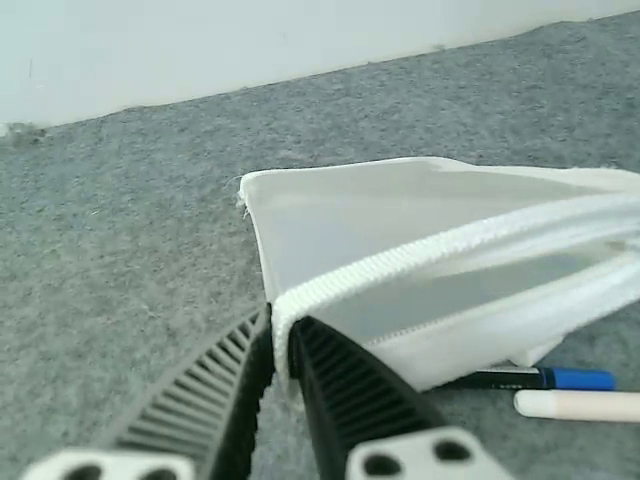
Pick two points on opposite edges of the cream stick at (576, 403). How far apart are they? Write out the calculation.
True size: about 1.1 cm
Edges: (576, 420), (577, 391)
Size in pixels = sqrt((577 - 576)^2 + (420 - 391)^2) = 29 px
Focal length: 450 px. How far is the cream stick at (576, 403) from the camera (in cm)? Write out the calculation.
Distance from the camera = focal length * true size / size in pixels = 450 * 1.1 / 29 = 17.1 cm
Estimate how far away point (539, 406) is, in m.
0.18
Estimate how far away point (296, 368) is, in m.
0.12
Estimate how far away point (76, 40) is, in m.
0.38
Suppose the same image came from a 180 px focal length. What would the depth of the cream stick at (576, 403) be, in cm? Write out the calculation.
Distance from the camera = focal length * true size / size in pixels = 180 * 1.1 / 29 = 6.8 cm
